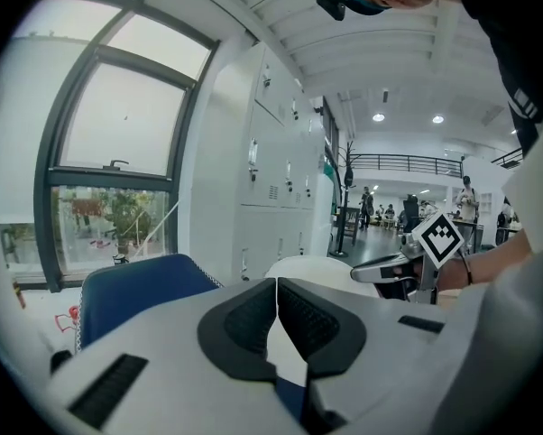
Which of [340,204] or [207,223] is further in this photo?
[340,204]

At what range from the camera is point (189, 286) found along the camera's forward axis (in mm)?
335

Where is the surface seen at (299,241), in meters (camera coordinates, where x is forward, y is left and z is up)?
(1.036, -0.212, -0.186)

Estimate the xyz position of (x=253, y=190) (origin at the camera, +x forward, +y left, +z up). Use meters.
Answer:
(0.571, 0.075, 0.113)

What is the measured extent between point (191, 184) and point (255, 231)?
0.529 m

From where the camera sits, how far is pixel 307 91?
62.37 inches

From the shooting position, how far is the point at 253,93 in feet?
1.521

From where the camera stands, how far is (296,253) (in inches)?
40.61

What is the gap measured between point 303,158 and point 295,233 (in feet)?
1.793

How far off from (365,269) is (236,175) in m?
0.483

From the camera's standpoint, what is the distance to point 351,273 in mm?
220

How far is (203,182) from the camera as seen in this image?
65.7 centimetres

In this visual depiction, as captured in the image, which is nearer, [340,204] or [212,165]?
[212,165]

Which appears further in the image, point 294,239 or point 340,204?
point 340,204

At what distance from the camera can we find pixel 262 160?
1.908ft

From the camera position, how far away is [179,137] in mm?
821

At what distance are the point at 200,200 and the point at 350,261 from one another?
1.940 meters
